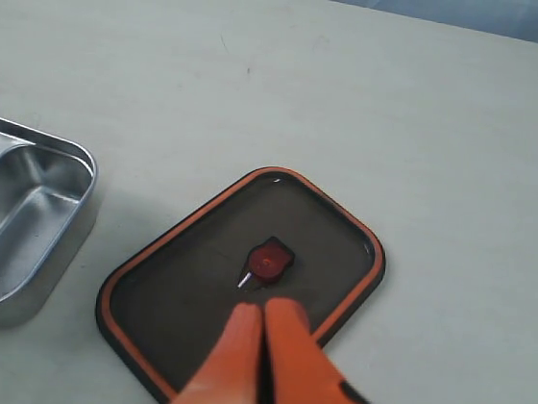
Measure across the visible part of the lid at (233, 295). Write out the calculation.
Actual size ≈ 22.0 cm
Edge pixels: (131, 369), (348, 213)
Size in pixels = √((348 − 131)² + (369 − 213)²) = 267 px
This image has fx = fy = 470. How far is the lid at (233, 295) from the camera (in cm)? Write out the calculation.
Depth = focal length × actual size / size in pixels = 470 × 22.0 / 267 = 38.7 cm
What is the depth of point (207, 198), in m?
0.43
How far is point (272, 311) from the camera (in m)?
0.11
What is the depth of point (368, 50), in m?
0.59
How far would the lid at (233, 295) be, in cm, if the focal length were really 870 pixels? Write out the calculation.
Depth = focal length × actual size / size in pixels = 870 × 22.0 / 267 = 71.7 cm
